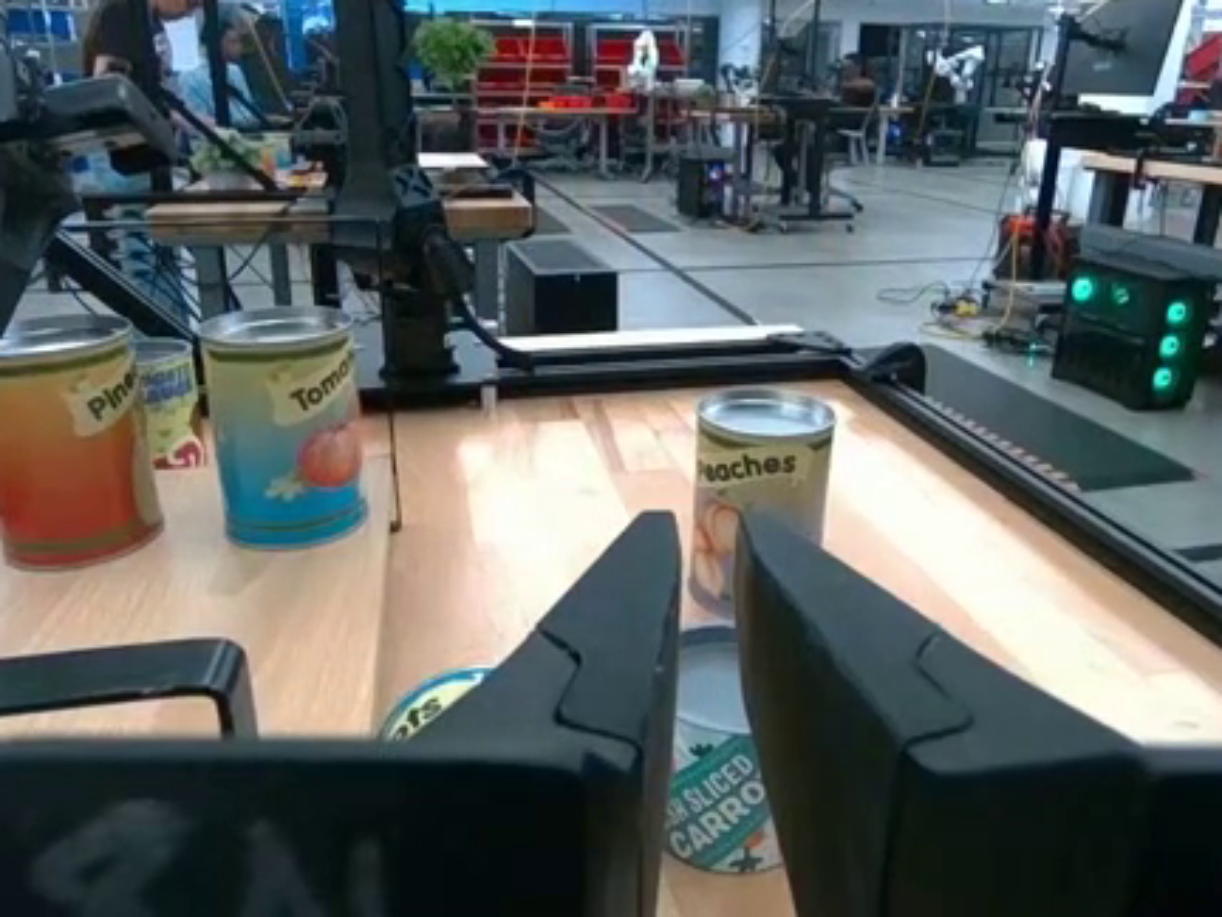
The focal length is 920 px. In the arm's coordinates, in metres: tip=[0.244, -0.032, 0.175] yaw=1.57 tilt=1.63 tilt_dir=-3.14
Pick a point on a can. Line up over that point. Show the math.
Can: pixel (49, 380)
Where the gripper would land: below the picture
Offset right in the picture ≈ -0.254 m
Offset up in the picture ≈ 0.267 m
Picture right, in the arm's axes = (cos(yaw), sin(yaw)) = (cos(1.57), sin(1.57)) = (0.001, 1.000)
Picture up, in the arm's axes = (-sin(yaw), cos(yaw)) = (-1.000, 0.001)
Move = offset right × picture right + offset up × picture up = -0.254 × (0.001, 1.000) + 0.267 × (-1.000, 0.001) = (-0.267, -0.254) m
Goal = tip + move = (0.244, -0.032) + (-0.267, -0.254) = (-0.023, -0.286) m
Length of the move = √((-0.267)² + (-0.254)²) = 0.369 m
Lined up before moving (within 0.02 m)? 0.369 ≥ 0.02, so no
